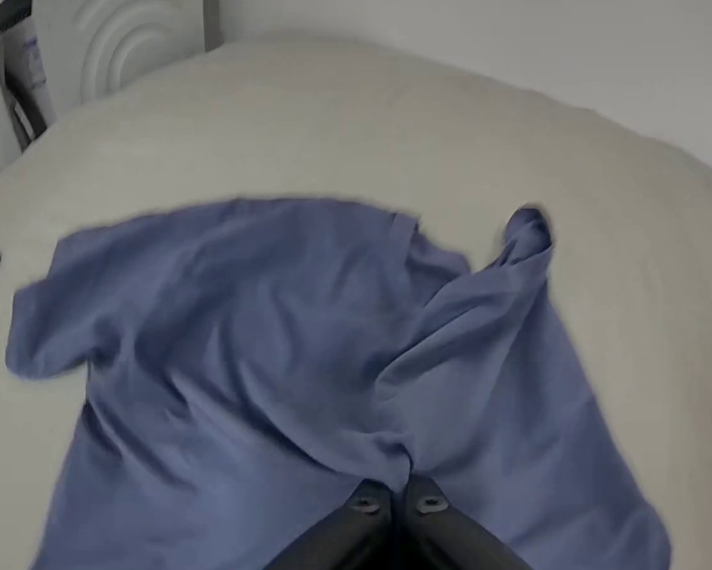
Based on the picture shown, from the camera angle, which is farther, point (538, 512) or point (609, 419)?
point (609, 419)

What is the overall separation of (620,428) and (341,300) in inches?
8.85

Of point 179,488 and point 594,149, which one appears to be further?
point 594,149

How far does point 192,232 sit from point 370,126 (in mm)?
277

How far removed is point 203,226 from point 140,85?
0.554 meters

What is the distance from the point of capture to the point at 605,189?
16.46 inches

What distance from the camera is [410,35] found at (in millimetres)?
850

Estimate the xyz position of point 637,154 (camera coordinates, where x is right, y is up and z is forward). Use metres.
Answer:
(0.573, 0.293, 0.570)

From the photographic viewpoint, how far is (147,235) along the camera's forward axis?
265 mm

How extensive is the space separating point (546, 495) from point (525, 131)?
1.785 ft

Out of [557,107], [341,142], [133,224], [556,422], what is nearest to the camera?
[556,422]

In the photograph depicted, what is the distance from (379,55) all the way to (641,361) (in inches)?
33.03

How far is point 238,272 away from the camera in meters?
0.253

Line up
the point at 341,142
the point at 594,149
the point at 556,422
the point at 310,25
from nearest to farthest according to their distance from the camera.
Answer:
the point at 556,422 → the point at 341,142 → the point at 594,149 → the point at 310,25

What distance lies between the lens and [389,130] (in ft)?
1.447

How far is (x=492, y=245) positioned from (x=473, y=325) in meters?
0.115

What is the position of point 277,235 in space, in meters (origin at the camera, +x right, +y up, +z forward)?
(-0.061, 0.039, 0.275)

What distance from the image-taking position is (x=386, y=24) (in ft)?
2.787

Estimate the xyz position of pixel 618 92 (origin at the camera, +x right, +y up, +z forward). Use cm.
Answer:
(68.8, 55.5, 72.2)

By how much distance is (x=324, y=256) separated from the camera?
269 millimetres

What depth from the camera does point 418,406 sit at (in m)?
0.194

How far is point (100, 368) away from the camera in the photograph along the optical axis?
197 millimetres

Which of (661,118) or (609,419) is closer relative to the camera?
(609,419)
